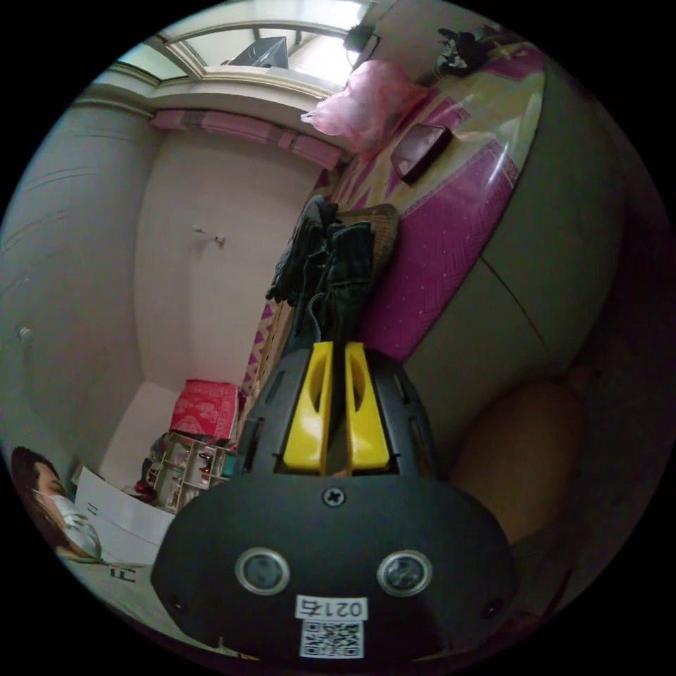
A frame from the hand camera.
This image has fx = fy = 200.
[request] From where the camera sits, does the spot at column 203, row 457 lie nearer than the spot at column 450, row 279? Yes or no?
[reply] no
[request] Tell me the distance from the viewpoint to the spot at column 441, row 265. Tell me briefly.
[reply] Maybe 19.9 cm.
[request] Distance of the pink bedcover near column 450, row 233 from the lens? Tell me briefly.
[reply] Somewhere near 19.3 cm.
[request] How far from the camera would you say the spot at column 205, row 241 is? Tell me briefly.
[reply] It's about 215.5 cm away.
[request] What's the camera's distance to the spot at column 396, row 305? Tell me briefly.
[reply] It's about 25.5 cm away.
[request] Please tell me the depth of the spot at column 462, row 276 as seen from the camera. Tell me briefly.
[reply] That's 17.3 cm.
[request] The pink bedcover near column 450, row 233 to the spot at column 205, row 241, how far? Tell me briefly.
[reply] Straight line: 302.4 cm.
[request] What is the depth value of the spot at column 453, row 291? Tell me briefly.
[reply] Looks like 18.2 cm.
